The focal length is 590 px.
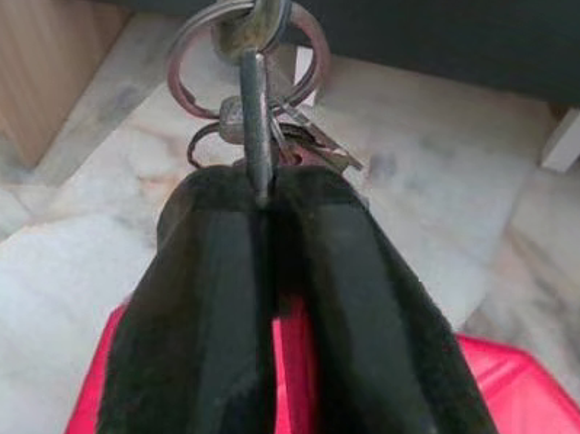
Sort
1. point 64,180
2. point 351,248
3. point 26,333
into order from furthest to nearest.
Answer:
point 64,180 → point 26,333 → point 351,248

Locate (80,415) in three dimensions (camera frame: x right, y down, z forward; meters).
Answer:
(-0.110, 0.103, 0.304)

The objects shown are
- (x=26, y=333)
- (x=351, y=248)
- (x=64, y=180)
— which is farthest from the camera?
(x=64, y=180)

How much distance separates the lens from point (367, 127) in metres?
0.97

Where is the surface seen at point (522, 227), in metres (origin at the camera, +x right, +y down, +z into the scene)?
(0.338, 0.013, 0.900)

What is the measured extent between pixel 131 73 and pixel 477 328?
0.69 m

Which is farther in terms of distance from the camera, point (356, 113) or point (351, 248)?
point (356, 113)

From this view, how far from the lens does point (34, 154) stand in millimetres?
865

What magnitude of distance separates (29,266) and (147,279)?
81.7cm

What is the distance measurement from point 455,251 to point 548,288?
130mm

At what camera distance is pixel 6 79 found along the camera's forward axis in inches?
29.07

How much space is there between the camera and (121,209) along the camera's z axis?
856mm

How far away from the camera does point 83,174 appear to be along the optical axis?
0.88 meters

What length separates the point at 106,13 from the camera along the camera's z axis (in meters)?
0.95

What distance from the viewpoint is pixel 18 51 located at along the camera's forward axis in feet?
2.44

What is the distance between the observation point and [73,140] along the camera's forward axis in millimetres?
915

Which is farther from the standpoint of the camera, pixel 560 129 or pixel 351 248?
pixel 560 129

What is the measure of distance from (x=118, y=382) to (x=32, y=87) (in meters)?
0.85

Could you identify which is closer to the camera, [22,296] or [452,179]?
[22,296]

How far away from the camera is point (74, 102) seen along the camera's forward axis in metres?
0.93

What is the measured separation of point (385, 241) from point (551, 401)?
0.29 metres

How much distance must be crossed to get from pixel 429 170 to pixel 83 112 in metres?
0.57

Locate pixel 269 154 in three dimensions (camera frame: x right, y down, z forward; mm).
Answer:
(-4, -10, 92)
